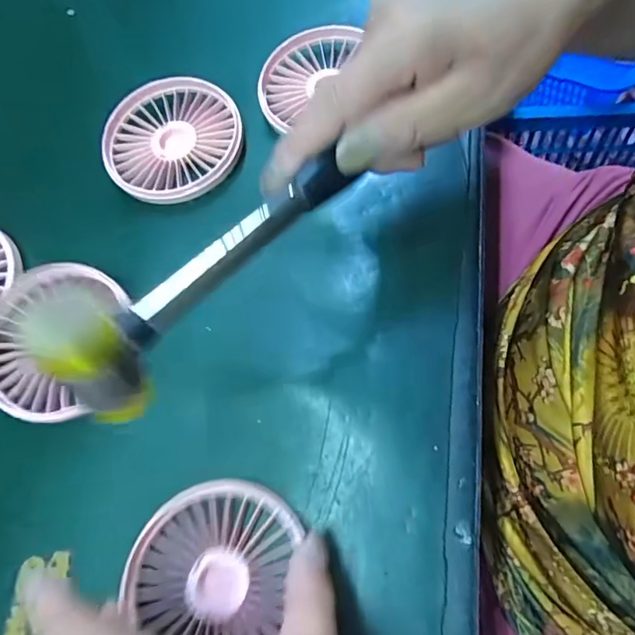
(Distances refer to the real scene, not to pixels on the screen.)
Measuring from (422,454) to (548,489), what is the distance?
0.317 ft

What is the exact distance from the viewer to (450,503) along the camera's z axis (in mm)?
238

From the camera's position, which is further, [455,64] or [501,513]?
[501,513]

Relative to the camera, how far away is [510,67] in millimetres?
191

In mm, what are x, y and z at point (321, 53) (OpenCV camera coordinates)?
(4, -178, 348)

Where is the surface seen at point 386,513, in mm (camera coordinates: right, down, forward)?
(34, 96, 239)

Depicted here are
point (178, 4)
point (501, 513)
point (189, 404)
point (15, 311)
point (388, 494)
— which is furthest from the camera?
point (178, 4)

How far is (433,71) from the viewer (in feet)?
0.63

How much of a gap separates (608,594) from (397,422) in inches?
6.38

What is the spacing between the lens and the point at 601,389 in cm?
23.1

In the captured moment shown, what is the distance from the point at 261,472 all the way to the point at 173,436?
0.165 ft

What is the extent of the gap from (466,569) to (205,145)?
0.28 m

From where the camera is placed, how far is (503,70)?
191 mm

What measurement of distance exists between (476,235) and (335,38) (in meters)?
0.17

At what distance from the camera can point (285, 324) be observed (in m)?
0.29

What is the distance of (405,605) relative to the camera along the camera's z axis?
22.6 cm

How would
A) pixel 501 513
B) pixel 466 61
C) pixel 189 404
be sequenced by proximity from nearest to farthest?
pixel 466 61 → pixel 189 404 → pixel 501 513

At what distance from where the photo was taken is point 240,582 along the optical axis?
0.23 m

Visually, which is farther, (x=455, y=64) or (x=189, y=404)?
(x=189, y=404)

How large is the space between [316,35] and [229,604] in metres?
0.34

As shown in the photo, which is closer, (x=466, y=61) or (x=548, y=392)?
(x=466, y=61)

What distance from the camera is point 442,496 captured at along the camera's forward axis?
0.784 ft

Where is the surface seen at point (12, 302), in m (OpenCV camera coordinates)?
(-0.176, -0.008, 0.303)
